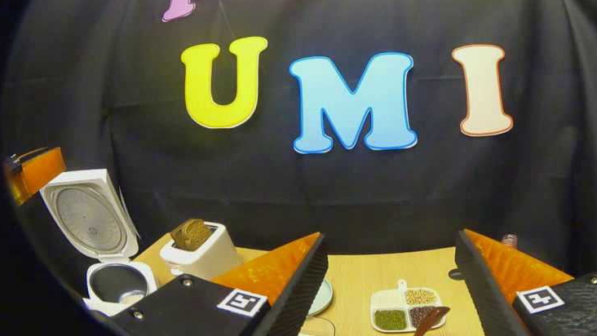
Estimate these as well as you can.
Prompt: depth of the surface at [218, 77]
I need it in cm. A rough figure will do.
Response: About 78 cm.

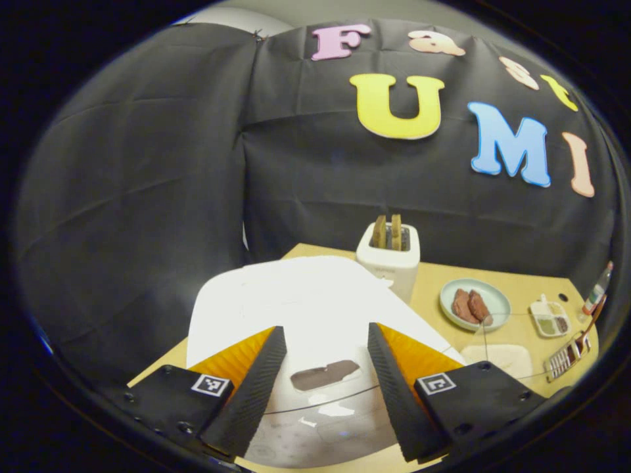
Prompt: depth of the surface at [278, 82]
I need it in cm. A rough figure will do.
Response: About 70 cm.

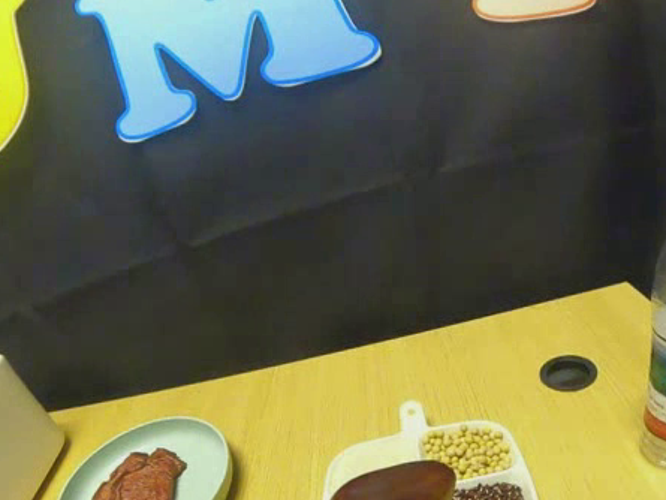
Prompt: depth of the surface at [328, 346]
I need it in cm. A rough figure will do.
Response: About 64 cm.

